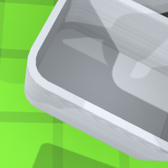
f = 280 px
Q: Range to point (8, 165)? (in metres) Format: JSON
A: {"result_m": 0.166}
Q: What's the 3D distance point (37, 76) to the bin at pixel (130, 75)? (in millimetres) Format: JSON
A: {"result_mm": 85}
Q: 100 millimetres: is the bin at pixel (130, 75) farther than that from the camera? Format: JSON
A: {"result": true}
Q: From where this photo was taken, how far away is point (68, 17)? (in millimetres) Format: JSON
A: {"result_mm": 175}
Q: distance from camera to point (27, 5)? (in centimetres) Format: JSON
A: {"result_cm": 19.3}
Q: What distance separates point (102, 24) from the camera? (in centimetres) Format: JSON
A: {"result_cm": 17.2}
